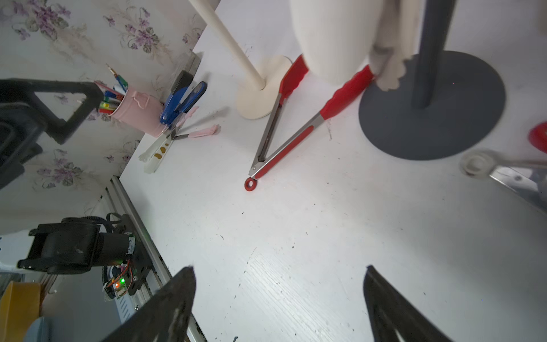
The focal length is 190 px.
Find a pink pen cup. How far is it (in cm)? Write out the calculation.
Position in the image: (139, 109)
Edge pixels: (134, 127), (150, 95)
Span in the image = sqrt((150 - 134)**2 + (127 - 95)**2) = 36 px
Real span ~ 9.0 cm
Depth = focal length * real span / span in the image = 190 * 9.0 / 36 = 47.5 cm
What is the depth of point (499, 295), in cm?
16.0
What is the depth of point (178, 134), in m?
0.509
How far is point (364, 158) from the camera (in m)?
0.250
